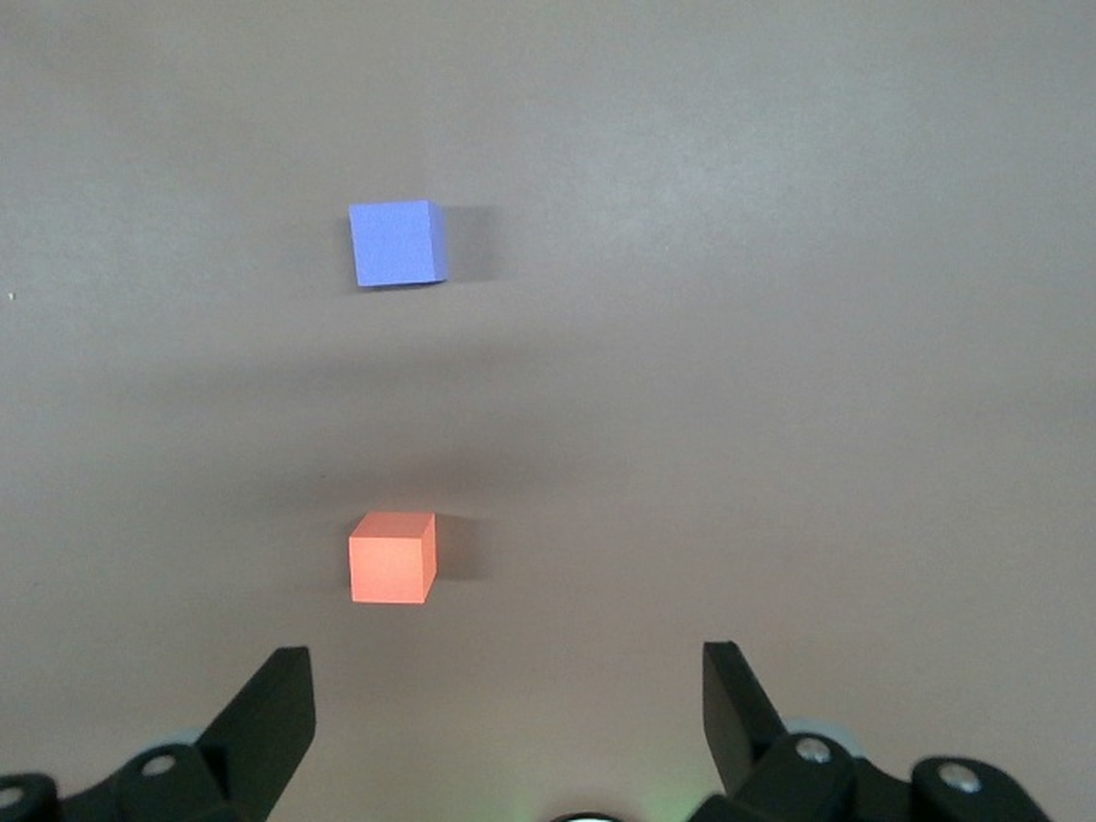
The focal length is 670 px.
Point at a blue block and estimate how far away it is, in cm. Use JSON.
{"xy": [398, 235], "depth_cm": 49.5}
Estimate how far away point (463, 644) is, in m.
0.644
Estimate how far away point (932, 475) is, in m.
0.591
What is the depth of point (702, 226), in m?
0.544
